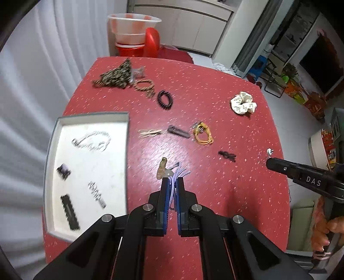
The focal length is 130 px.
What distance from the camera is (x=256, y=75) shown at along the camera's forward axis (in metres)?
1.517

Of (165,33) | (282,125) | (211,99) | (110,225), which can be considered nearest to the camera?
(110,225)

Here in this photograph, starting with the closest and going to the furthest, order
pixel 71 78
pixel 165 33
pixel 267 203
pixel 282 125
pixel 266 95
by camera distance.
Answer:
pixel 267 203
pixel 71 78
pixel 165 33
pixel 282 125
pixel 266 95

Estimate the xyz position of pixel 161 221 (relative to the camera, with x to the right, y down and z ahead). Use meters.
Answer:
(-0.007, 0.045, 0.071)

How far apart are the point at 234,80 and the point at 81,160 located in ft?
1.976

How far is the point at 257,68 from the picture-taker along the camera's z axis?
1.425m

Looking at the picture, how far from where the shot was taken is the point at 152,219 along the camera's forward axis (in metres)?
0.073

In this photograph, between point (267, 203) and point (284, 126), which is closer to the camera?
point (267, 203)

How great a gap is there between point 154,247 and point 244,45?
1.945 metres

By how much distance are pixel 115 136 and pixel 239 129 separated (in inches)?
13.57

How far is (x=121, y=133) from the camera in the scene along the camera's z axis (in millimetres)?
293

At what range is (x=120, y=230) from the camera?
63 mm

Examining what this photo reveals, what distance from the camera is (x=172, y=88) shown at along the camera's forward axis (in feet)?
1.245

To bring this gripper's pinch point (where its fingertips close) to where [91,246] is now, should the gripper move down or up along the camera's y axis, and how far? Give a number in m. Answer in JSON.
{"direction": "down", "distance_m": 0.018}

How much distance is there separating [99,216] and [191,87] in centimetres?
43.4

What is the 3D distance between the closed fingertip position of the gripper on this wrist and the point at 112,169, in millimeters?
182

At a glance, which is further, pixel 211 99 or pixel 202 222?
pixel 211 99

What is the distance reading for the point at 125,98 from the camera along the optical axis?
1.102 feet

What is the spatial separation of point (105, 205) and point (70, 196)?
0.301 feet

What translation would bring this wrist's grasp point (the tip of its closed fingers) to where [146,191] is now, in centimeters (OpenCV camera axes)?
(-5.5, 5.7, 12.8)

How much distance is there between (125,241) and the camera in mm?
48

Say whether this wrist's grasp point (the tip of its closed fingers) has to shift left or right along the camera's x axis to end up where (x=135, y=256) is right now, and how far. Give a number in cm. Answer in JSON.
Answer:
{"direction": "left", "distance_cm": 1.6}

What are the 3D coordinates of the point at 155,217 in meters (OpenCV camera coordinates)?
(-0.011, 0.045, 0.076)

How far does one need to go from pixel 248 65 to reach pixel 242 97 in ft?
4.521

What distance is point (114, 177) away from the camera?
0.832 feet

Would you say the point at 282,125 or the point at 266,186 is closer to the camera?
the point at 266,186

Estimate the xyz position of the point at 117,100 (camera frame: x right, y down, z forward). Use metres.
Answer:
(-0.155, -0.129, 0.330)
